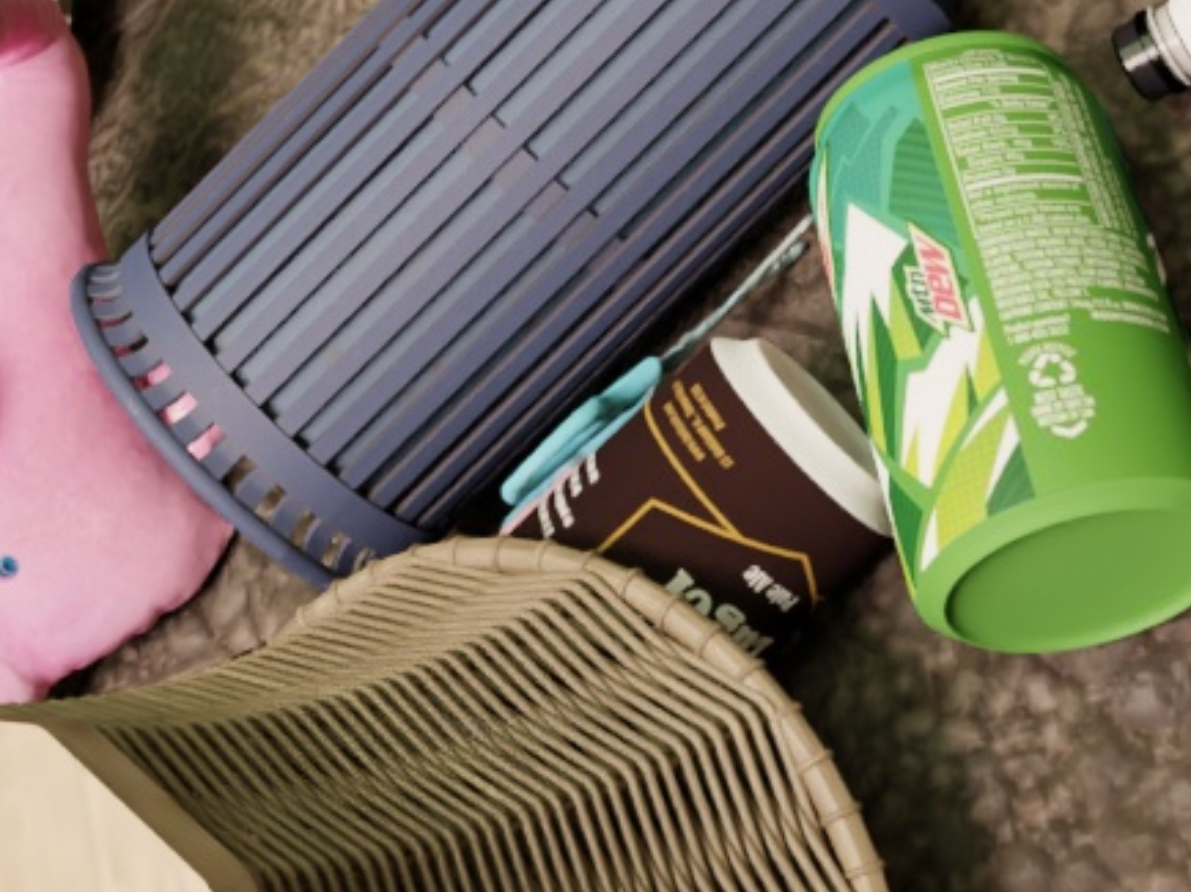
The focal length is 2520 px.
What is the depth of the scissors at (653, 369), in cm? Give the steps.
Edges: (505, 503), (813, 219)
Physical size across the line of sight: about 11.8 cm
Apparent size = sqrt((813 - 505)^2 + (503 - 219)^2) = 419 px
Depth = focal length * physical size / apparent size = 2520 * 11.8 / 419 = 71.0 cm
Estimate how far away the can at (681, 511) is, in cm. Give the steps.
Edges: (565, 547), (782, 349)
Physical size across the line of sight: about 8.0 cm
Apparent size = sqrt((782 - 565)^2 + (547 - 349)^2) = 294 px
Depth = focal length * physical size / apparent size = 2520 * 8.0 / 294 = 68.6 cm
